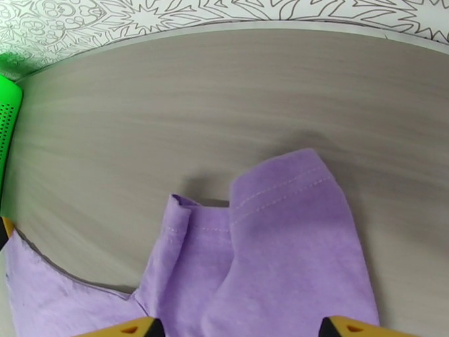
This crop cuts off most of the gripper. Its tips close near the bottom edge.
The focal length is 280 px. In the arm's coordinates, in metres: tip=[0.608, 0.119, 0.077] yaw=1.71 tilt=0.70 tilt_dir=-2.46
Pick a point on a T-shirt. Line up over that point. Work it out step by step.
T-shirt: at (281, 269)
Going straight down, the gripper lands at: (292, 297)
Gap right in the image ~ -0.005 m
Gap up in the image ~ 0.016 m
Image right, in the arm's axes = (cos(yaw), sin(yaw)) = (cos(1.71), sin(1.71)) = (-0.139, 0.990)
Image up, in the arm's axes = (-sin(yaw), cos(yaw)) = (-0.990, -0.139)
Move = gap right * image right + gap up * image up = -0.005 * (-0.139, 0.990) + 0.016 * (-0.990, -0.139) = (-0.015, -0.007) m
New position = tip + move = (0.608, 0.119) + (-0.015, -0.007) = (0.593, 0.112) m
Distance to move = sqrt((-0.015)**2 + (-0.007)**2) = 0.017 m
Lined up already (within 0.02 m)? 0.017 < 0.02, so yes
